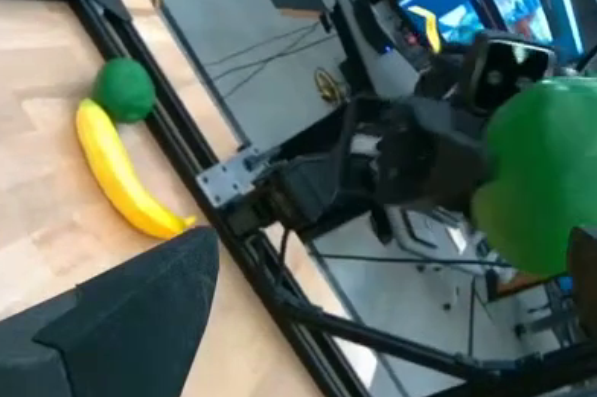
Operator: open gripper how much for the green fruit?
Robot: 7.2 cm
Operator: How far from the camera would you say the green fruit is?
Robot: 56.9 cm
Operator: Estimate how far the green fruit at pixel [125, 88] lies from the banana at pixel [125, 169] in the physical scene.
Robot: 10.0 cm
